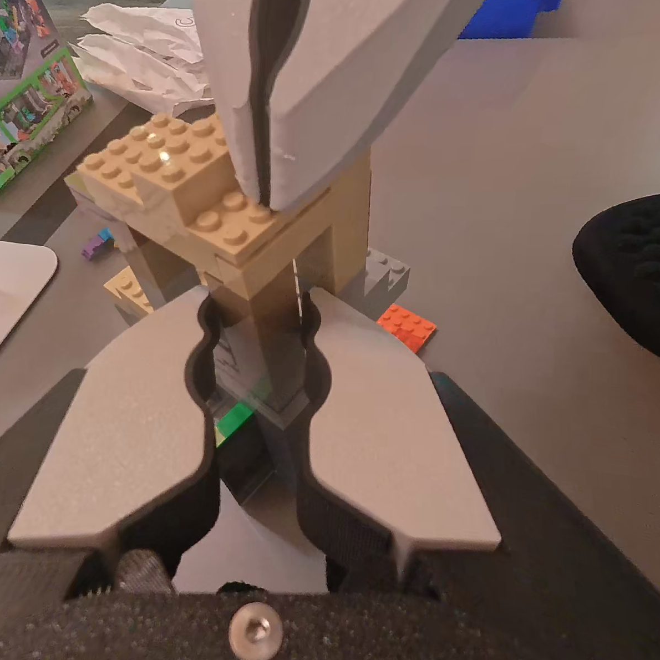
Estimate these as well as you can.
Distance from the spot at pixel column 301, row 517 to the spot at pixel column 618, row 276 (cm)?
27.4 cm or so.
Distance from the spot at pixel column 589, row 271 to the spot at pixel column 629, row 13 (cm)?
40.2 cm or so.
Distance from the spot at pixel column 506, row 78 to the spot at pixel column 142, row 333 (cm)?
47.9 cm or so.
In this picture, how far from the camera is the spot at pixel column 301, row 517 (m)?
That's 0.077 m.
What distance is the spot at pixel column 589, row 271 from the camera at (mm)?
Depth: 298 mm.
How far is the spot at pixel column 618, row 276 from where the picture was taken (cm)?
28.6 cm or so.
